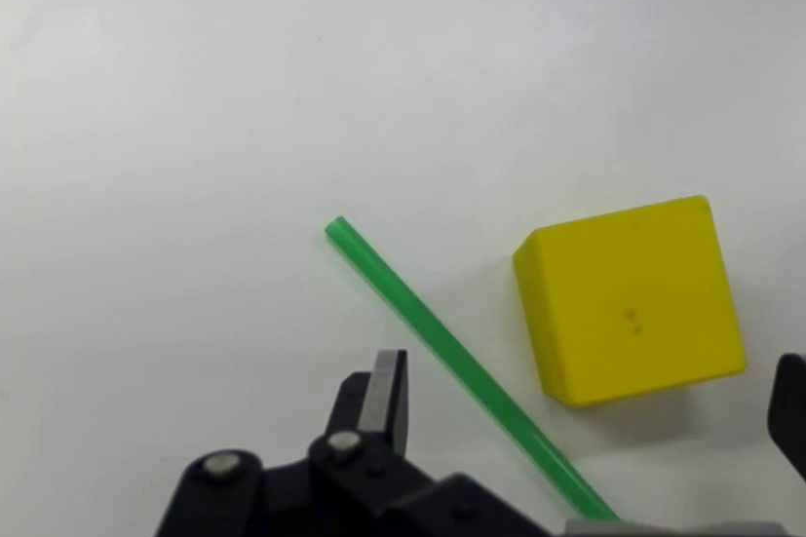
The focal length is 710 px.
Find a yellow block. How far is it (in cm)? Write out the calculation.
Location: (638, 303)
Edges: (608, 214), (647, 393)
Size in the image = √((647 - 608)² + (393 - 214)²) = 183 px
Physical size ≈ 5.0 cm
Distance from the camera = focal length × physical size / size in the image = 710 × 5.0 / 183 = 19.4 cm
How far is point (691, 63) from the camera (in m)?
0.249
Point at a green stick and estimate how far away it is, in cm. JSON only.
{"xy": [475, 377], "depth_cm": 24.1}
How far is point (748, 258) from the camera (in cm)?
24.6
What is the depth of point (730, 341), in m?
0.193
